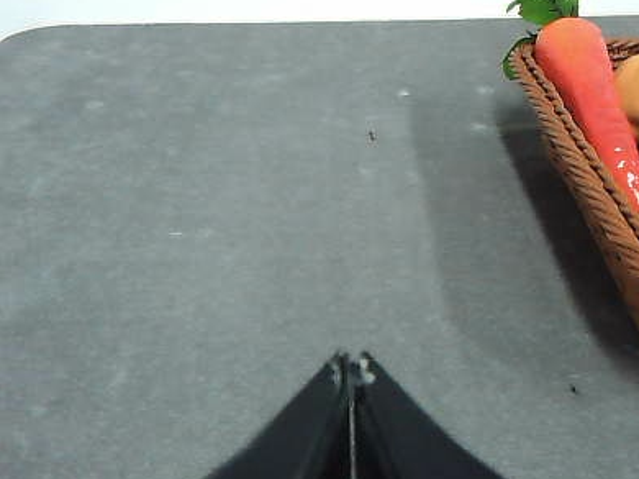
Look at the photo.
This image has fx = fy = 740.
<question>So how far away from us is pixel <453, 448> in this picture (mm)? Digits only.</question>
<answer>95</answer>
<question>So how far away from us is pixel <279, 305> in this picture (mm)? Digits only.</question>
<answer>341</answer>
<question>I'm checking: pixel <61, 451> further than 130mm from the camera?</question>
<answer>yes</answer>
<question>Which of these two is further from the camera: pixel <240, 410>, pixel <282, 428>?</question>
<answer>pixel <240, 410></answer>
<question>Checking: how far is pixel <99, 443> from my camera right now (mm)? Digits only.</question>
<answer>276</answer>
